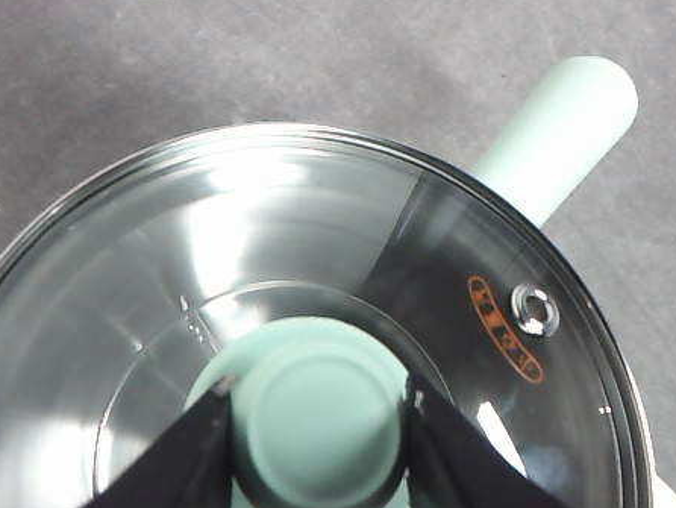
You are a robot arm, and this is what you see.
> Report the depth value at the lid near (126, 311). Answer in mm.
170 millimetres.
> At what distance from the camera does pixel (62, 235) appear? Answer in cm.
15.7 centimetres.
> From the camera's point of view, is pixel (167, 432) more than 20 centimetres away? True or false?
False.
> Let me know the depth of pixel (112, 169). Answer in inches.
6.3 inches.
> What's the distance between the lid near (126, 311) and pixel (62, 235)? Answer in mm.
25 millimetres.
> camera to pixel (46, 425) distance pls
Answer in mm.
160 millimetres.
